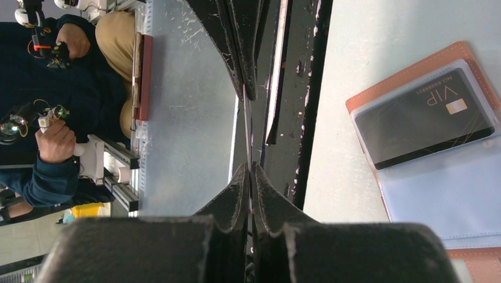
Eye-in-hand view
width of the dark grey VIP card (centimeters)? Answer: roughly 5.4 cm
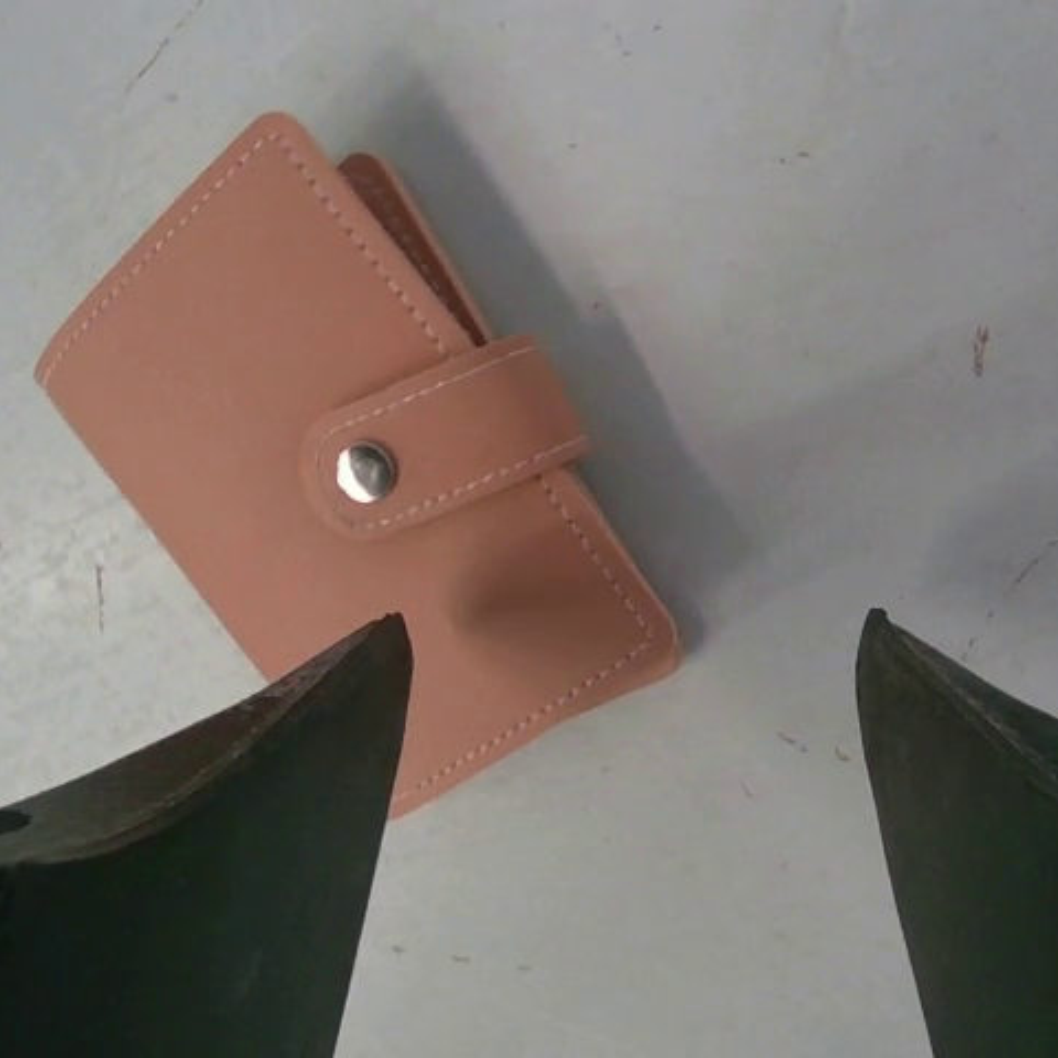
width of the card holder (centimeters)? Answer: roughly 10.4 cm
